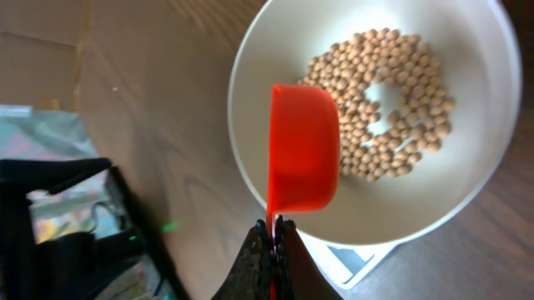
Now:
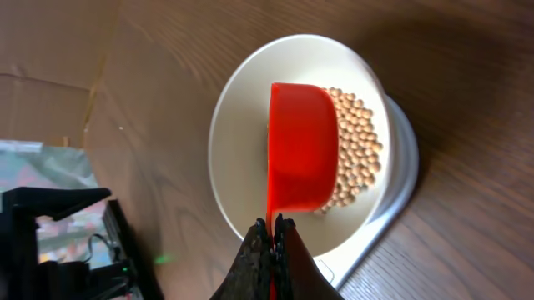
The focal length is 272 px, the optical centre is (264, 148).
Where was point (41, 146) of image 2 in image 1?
[30, 110]
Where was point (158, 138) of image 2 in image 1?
[158, 99]
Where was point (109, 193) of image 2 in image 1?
[108, 164]
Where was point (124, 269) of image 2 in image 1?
[132, 238]
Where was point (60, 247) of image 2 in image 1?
[63, 213]
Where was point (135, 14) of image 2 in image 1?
out of view
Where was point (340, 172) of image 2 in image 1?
[393, 134]
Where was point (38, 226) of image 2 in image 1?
[32, 202]
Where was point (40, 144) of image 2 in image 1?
[29, 108]
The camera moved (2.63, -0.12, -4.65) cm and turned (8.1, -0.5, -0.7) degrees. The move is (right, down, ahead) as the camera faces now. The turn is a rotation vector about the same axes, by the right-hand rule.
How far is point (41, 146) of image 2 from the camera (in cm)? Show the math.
Match in image 1: (30, 110)
Lens distortion: small
Without the rotation = (30, 110) rotated by (-8.1, 0.5, 0.7) degrees = (37, 146)
Shift in x = 37 - 41 = -4 px, too small to triangulate
Estimated depth ≈ 83.4 cm
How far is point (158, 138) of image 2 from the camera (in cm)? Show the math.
Match in image 1: (158, 99)
Lens distortion: small
Without the rotation = (158, 99) rotated by (-8.1, 0.5, 0.7) degrees = (163, 137)
Shift in x = 163 - 158 = 5 px, too small to triangulate
Estimated depth ≈ 53.8 cm
